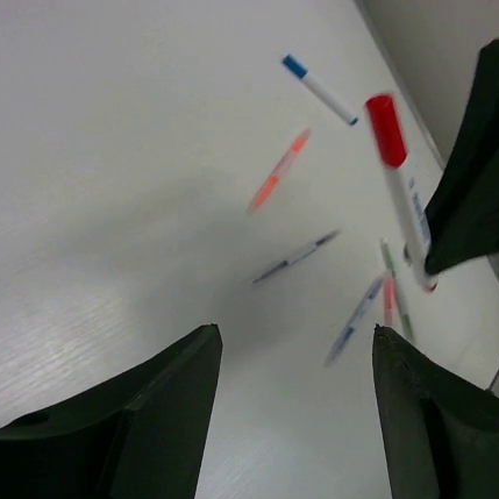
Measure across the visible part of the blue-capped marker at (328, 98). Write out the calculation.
Physical span ≈ 12.4 cm
Endpoints: (285, 56), (354, 124)
Span in pixels = √((354 - 285)² + (124 - 56)²) = 97 px
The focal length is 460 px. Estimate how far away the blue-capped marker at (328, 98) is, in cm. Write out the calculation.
Depth = focal length · physical span / span in pixels = 460 · 12.4 / 97 = 58.8 cm
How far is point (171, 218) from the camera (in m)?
0.397
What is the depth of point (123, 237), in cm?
36.5
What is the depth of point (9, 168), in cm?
32.3
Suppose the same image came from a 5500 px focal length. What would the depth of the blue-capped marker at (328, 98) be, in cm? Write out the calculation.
Depth = focal length · physical span / span in pixels = 5500 · 12.4 / 97 = 703.1 cm
